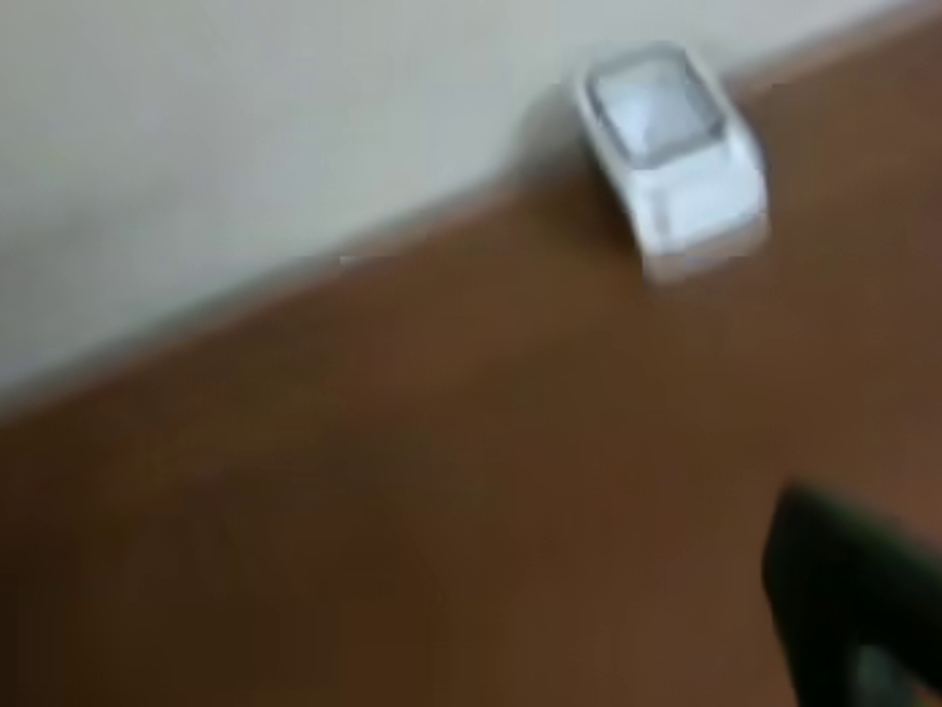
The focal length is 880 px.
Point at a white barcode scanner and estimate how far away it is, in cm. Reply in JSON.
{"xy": [668, 130], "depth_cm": 59.4}
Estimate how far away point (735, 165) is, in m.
0.57
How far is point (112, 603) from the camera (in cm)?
57.1
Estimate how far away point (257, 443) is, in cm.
62.0
